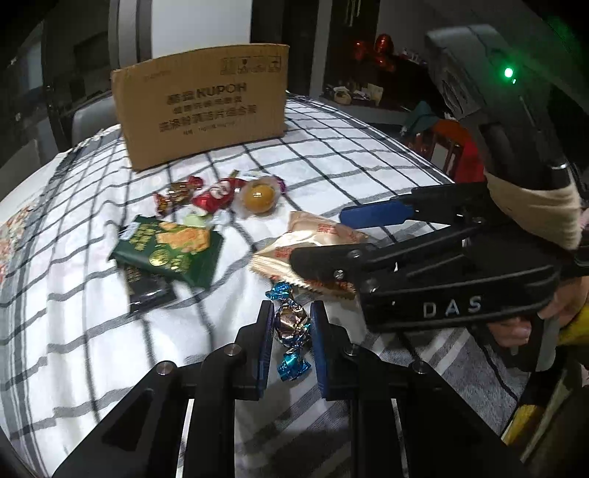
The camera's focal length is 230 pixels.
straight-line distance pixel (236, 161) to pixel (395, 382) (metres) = 0.28
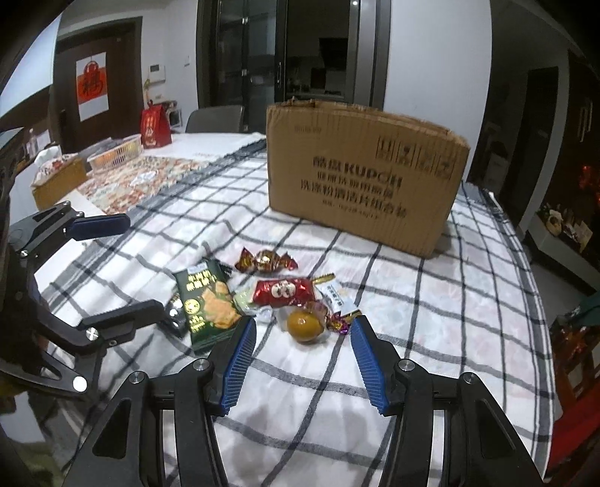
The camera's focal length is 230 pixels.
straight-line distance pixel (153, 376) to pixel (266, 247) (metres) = 0.19
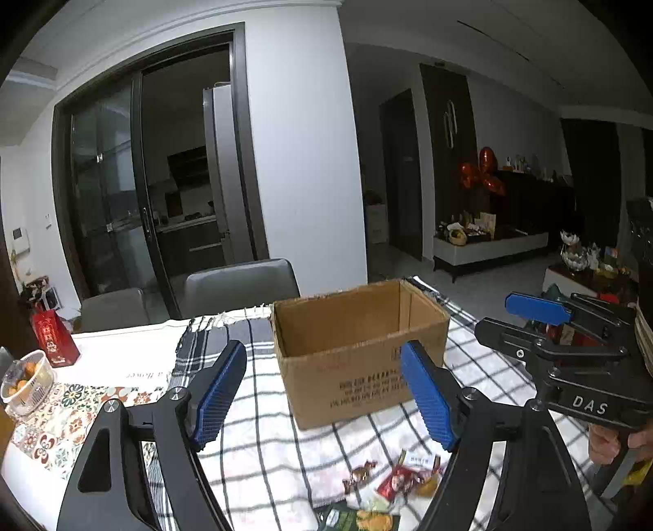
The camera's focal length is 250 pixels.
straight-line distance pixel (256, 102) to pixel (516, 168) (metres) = 3.05
